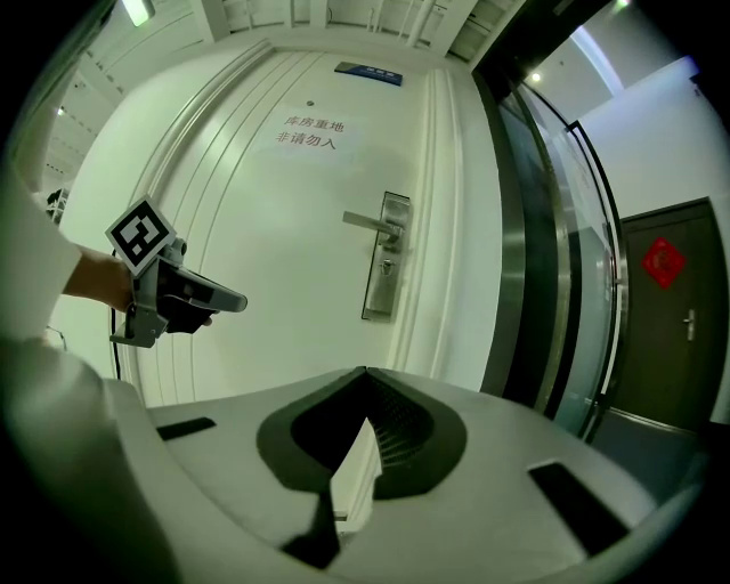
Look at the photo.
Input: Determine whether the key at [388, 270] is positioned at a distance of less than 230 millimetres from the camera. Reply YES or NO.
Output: NO
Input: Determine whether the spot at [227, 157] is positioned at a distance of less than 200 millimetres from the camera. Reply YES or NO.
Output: NO
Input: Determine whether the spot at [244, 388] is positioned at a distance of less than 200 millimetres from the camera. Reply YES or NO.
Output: NO
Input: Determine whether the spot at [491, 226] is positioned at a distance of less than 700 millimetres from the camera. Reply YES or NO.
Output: YES
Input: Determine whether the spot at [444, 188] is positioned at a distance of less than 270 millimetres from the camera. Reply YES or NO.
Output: NO
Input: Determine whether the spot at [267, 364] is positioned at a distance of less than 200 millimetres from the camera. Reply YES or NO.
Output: NO
